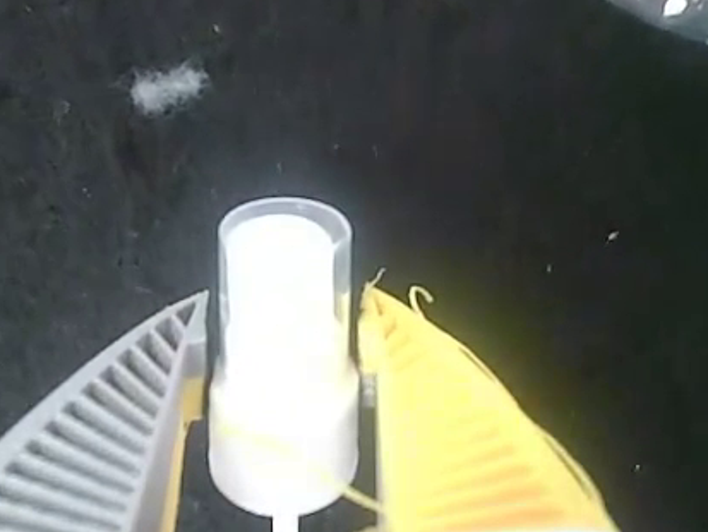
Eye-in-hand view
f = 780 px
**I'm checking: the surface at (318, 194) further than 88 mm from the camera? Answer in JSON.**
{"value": true}

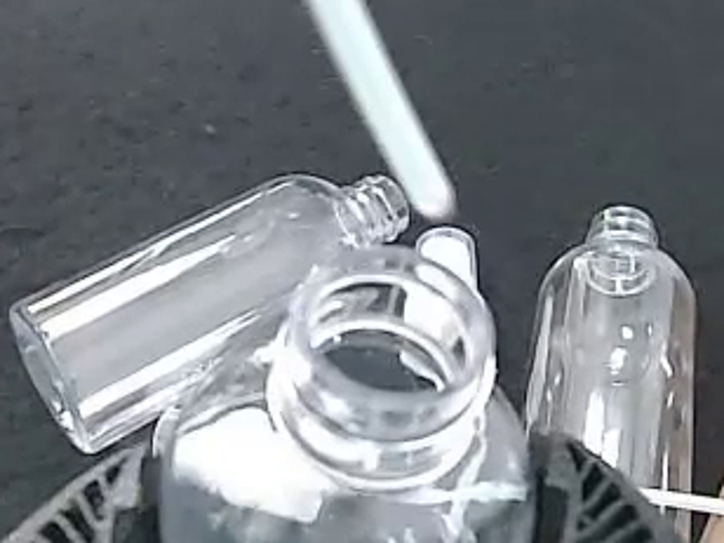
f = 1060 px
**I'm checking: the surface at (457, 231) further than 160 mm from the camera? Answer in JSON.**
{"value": true}

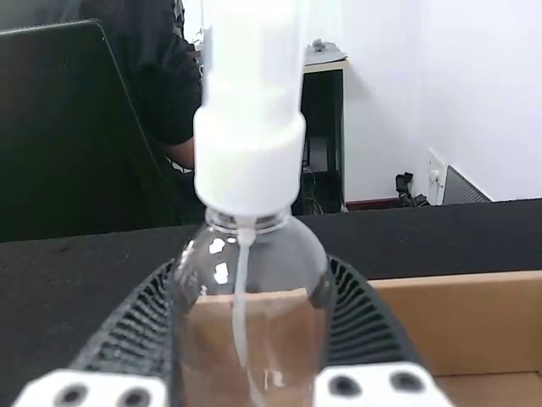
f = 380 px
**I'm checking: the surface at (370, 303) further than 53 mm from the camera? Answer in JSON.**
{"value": true}

